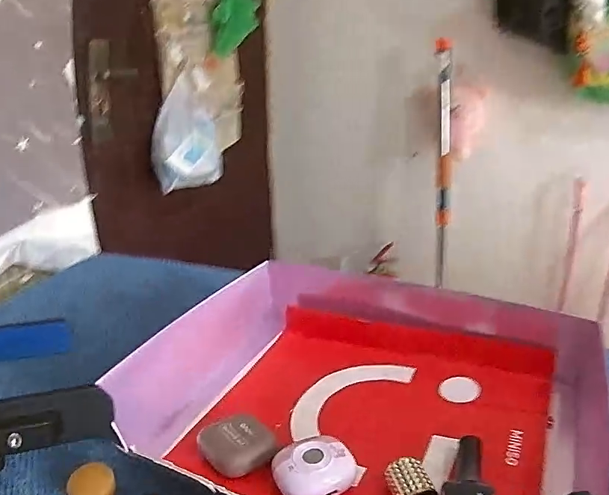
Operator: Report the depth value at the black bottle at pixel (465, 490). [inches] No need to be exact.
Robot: about 9 inches
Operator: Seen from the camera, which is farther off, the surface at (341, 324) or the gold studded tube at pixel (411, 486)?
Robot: the surface at (341, 324)
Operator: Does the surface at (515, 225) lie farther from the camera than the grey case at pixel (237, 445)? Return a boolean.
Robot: true
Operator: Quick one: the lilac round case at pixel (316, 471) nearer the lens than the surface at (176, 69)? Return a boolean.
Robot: true
